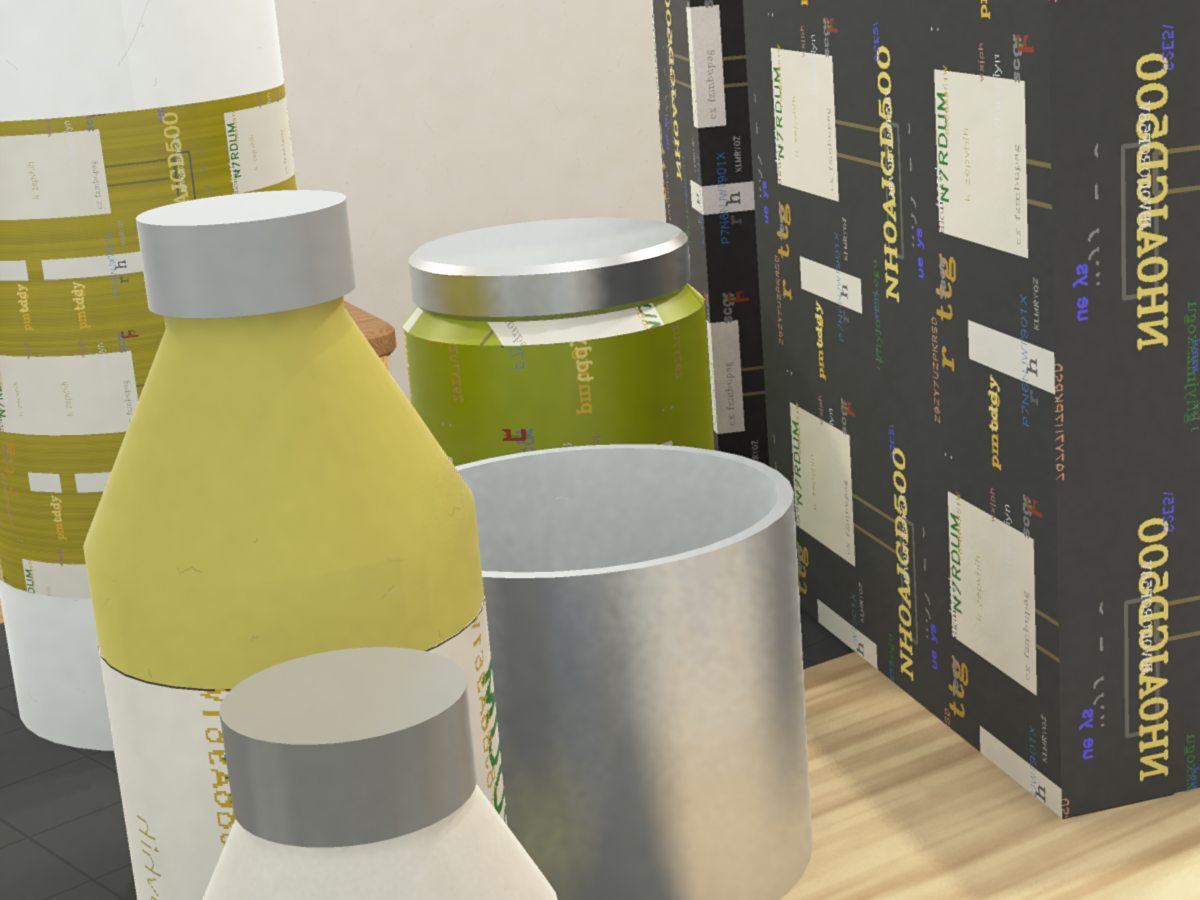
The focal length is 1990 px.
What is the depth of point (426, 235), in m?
3.117
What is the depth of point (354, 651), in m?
0.255
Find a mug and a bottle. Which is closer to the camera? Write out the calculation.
Mug: pixel (647, 669), depth: about 36.3 cm
Bottle: pixel (264, 514), depth: about 27.3 cm
Comparison: 27.3 < 36.3
Closer: bottle
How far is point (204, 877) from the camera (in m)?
0.286
